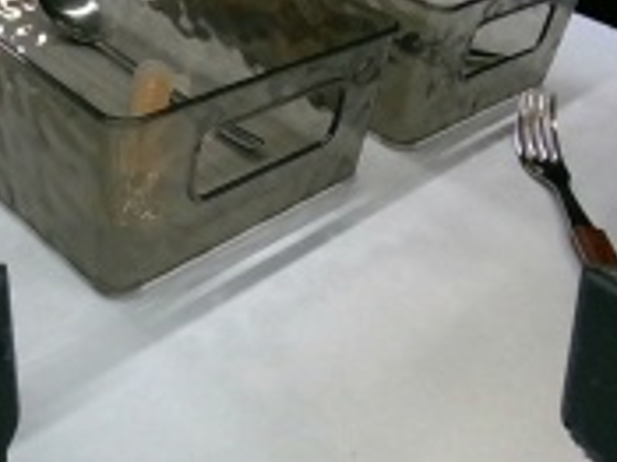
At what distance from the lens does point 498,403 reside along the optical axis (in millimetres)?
275

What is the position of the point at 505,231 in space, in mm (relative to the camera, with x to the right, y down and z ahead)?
(89, 0, 361)

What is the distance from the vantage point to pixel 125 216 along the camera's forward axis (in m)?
0.257

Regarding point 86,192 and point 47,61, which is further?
point 47,61

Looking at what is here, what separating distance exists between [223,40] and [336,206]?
0.388 feet

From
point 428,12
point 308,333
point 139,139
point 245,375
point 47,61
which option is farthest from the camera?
point 47,61

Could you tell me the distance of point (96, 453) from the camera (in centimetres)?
22.7

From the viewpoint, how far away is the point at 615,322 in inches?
3.51

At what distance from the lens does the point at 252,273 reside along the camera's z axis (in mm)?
306

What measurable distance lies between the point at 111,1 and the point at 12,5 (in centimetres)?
6.1

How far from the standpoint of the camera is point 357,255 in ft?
1.070

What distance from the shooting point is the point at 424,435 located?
257mm

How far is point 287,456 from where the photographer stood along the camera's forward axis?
0.239 m

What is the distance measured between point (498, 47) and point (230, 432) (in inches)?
10.70

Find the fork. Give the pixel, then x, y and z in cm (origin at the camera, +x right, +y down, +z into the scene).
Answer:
(548,156), at (12.4, -3.8, 41.6)

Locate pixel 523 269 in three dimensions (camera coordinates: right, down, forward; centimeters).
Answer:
(9.1, 1.7, 33.9)

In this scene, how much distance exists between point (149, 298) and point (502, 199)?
18.5 centimetres

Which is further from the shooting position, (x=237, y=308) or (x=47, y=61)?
(x=47, y=61)
